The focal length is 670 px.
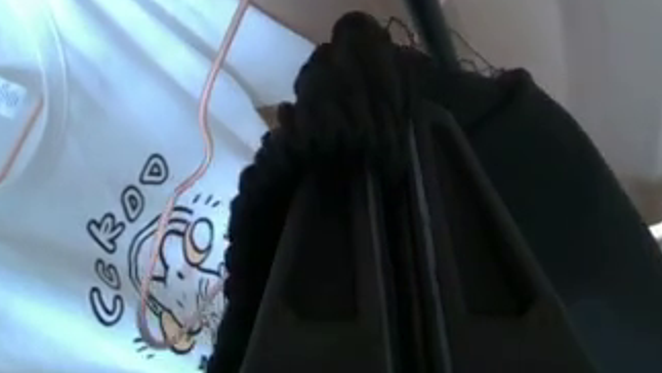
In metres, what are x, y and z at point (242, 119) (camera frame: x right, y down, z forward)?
(-0.096, -0.073, 0.725)

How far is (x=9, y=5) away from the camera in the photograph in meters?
0.503

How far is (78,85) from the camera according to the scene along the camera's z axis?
1.848 feet

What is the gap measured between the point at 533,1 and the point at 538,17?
3.2cm

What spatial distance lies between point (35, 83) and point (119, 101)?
3.34 inches

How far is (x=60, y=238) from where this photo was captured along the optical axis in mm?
571

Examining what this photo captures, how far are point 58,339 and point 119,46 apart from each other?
256mm

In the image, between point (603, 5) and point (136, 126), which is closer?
point (136, 126)

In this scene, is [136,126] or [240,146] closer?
[136,126]

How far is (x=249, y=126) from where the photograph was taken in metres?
0.731

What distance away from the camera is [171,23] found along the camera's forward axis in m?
0.621

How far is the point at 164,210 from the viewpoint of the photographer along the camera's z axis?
0.681m

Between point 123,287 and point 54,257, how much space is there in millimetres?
90

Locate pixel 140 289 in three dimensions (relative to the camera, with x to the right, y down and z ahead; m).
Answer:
(-0.185, 0.100, 0.658)

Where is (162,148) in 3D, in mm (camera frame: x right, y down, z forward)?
(-165, -38, 657)

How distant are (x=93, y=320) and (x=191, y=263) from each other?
6.35 inches

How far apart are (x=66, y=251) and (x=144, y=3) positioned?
0.228 m

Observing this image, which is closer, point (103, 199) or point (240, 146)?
point (103, 199)

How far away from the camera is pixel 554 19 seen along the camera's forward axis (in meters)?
0.848

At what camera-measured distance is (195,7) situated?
62.8 cm

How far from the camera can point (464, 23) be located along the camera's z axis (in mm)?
806
